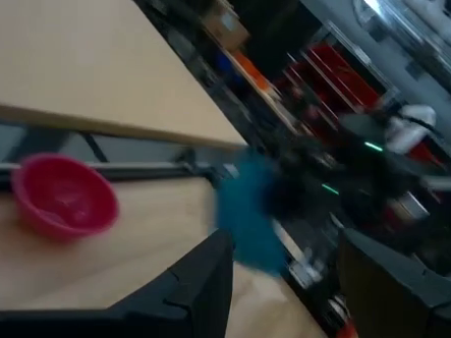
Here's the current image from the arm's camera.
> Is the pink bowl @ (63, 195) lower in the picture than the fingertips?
No.
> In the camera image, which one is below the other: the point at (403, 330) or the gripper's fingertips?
The point at (403, 330).
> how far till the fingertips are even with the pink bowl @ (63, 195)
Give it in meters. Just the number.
0.272
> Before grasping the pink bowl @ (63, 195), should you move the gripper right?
No.
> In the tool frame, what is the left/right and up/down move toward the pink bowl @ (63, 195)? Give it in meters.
left: 0.248; down: 0.092
